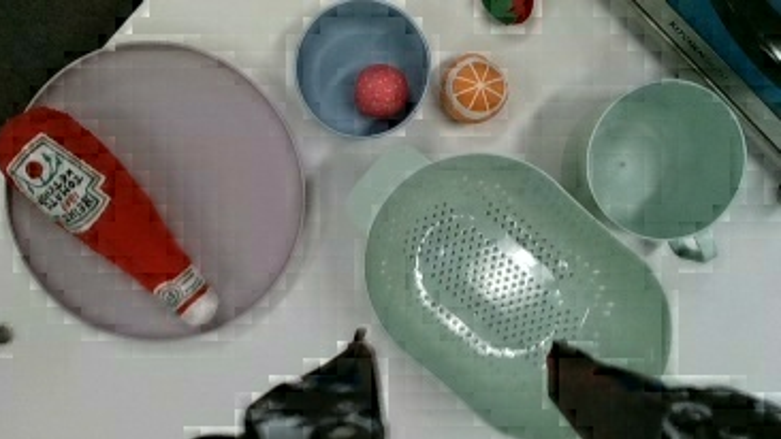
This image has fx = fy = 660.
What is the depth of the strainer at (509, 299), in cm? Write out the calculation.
True span: about 17.4 cm
Endpoints: (440, 377), (587, 213)
Span in pixels = sqrt((587 - 440)^2 + (377 - 213)^2) = 220 px
Depth = focal length * true span / span in pixels = 660 * 17.4 / 220 = 52.2 cm
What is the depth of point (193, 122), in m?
0.579
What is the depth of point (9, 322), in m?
0.578
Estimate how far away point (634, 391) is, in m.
0.138
